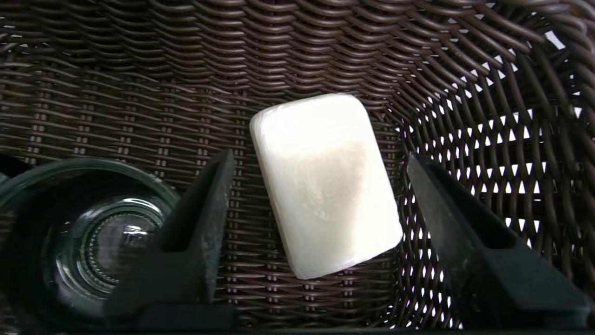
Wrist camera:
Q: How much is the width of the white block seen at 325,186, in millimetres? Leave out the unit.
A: 64
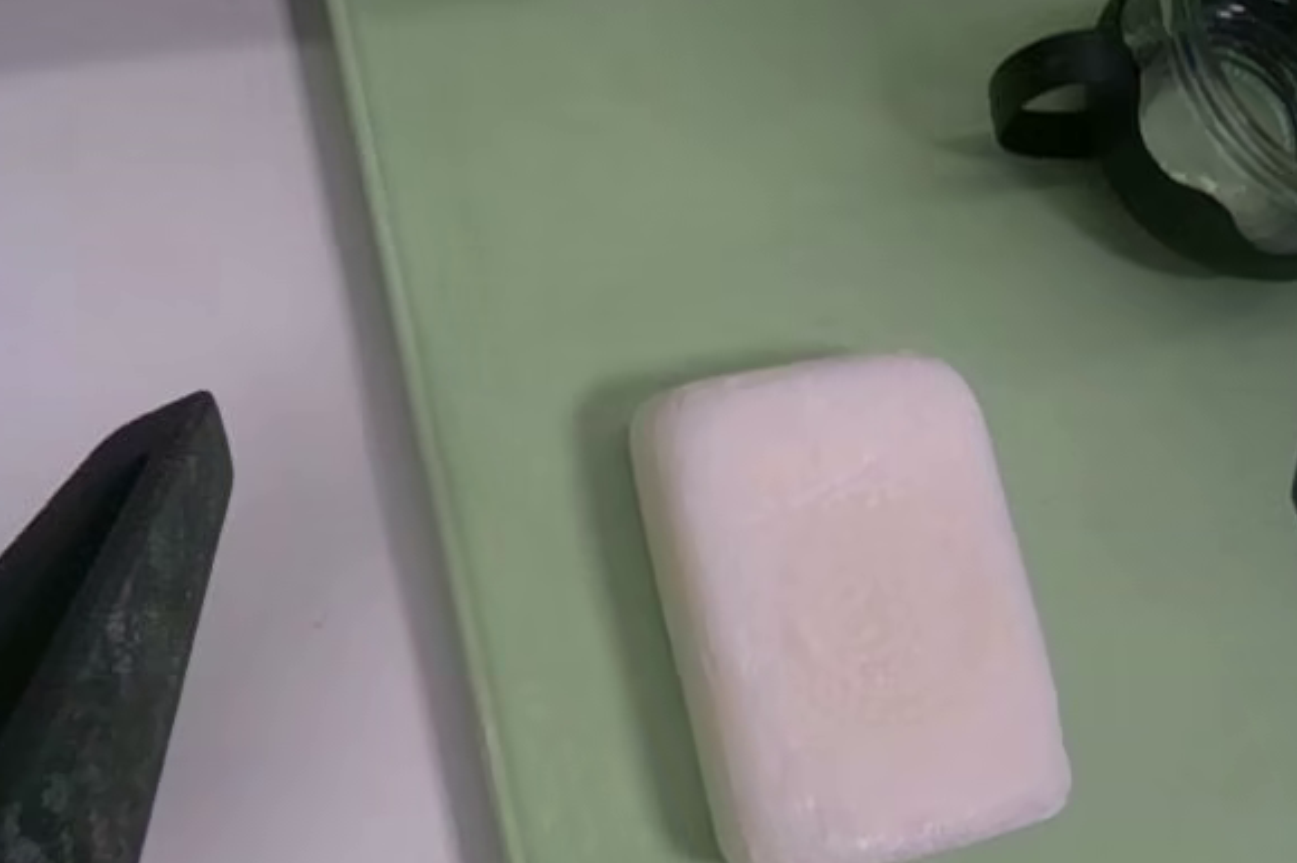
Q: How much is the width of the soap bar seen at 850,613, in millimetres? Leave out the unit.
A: 62
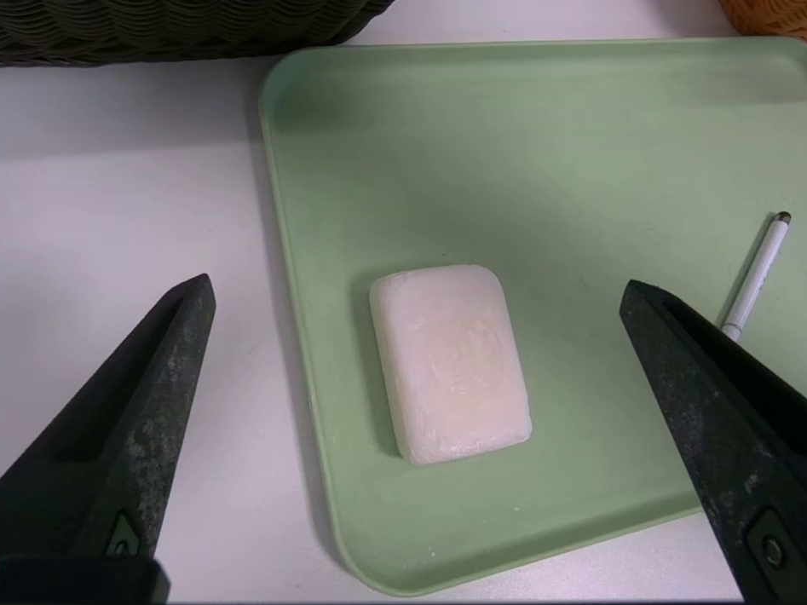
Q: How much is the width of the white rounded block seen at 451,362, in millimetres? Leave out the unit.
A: 62
